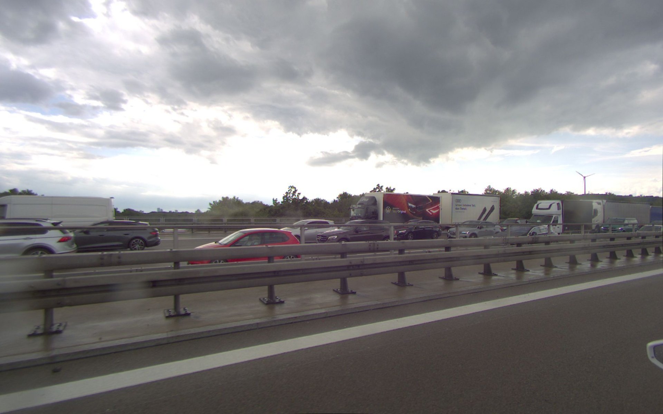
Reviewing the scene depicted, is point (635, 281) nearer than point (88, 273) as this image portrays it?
No

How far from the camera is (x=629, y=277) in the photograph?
7.82 m

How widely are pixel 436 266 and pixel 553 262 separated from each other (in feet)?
12.4

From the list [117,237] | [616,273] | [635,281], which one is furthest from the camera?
[117,237]

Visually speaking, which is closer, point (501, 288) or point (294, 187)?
point (501, 288)

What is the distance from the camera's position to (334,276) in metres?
5.87

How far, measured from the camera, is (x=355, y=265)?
577 cm

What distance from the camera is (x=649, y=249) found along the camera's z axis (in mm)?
12971

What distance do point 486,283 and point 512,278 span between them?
861mm

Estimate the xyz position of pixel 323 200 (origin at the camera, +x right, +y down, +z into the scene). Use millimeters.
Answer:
(-1922, -1642, 63916)

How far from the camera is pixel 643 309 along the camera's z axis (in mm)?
5312

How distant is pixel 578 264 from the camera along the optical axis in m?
8.99

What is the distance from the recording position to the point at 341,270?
5.54 metres

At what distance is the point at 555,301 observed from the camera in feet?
19.0

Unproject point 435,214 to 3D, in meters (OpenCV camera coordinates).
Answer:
(9.70, 0.42, 32.56)

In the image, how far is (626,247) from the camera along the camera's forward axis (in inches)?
474

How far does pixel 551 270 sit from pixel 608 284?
1.25m

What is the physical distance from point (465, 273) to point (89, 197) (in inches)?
771

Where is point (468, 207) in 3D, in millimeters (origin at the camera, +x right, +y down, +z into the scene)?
(13778, -239, 34984)

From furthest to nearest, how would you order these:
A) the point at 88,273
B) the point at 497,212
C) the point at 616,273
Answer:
the point at 497,212 > the point at 616,273 > the point at 88,273

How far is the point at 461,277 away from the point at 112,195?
1931cm

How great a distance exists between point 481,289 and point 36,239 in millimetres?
13532

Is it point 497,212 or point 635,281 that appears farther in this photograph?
point 497,212
